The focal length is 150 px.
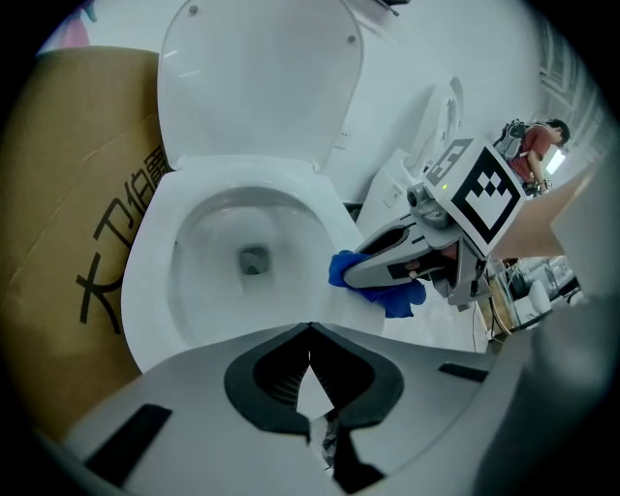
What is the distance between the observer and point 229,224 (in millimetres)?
338

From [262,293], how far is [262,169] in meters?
0.299

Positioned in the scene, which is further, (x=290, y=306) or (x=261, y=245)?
(x=261, y=245)

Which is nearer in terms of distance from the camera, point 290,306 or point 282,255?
point 290,306

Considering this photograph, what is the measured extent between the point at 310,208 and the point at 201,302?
0.276 meters

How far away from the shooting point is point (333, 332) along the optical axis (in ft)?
0.286

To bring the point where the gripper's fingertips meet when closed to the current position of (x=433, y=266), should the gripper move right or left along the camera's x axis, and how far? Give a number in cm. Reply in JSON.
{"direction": "right", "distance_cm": 11.0}

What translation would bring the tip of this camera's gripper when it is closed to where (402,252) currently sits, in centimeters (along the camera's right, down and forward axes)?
(7.9, -5.1, 1.2)

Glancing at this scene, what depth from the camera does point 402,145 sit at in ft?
2.027

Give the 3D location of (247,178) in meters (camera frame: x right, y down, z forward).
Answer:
(-0.119, -0.137, 0.253)

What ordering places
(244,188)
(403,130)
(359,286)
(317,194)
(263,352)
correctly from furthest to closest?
(403,130)
(317,194)
(244,188)
(359,286)
(263,352)

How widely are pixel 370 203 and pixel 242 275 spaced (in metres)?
0.747

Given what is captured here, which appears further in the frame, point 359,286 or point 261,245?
point 261,245

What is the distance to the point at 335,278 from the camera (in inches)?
7.23

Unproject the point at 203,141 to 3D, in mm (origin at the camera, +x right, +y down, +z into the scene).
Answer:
(-208, -213, 211)

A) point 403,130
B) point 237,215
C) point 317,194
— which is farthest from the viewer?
point 403,130

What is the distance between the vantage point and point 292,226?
1.131 feet

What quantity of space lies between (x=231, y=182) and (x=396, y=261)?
0.288 meters

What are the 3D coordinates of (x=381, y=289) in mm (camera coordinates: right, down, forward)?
(84, 46, 156)

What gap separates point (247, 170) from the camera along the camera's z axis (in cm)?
25.9

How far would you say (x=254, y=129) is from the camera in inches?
9.07

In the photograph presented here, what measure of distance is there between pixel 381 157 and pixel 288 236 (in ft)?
2.344

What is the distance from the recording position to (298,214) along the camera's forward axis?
31.3cm

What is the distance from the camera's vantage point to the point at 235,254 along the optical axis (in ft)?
1.240

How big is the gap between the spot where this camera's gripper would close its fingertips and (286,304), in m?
0.251

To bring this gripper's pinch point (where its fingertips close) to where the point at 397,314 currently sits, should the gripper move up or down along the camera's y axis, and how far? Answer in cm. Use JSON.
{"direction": "down", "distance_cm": 3.3}

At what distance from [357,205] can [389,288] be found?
0.925 metres
